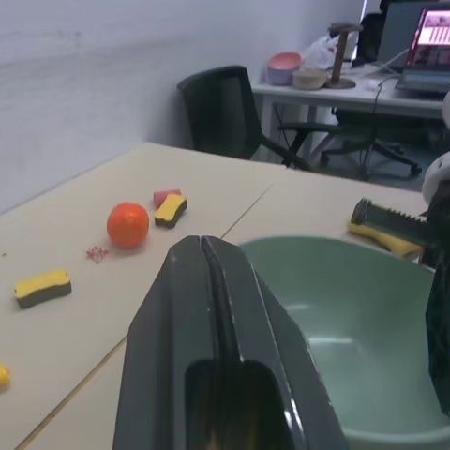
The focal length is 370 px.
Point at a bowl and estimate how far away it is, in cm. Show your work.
Location: (291, 61)
Edge pixels: (267, 68), (298, 68)
Size in the image = 298 − 267 = 31 px
Physical size ≈ 10.9 cm
Depth = focal length × physical size / size in the image = 370 × 10.9 / 31 = 130.1 cm
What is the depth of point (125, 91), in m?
0.83
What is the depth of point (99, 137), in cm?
80.0
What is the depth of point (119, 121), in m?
0.84
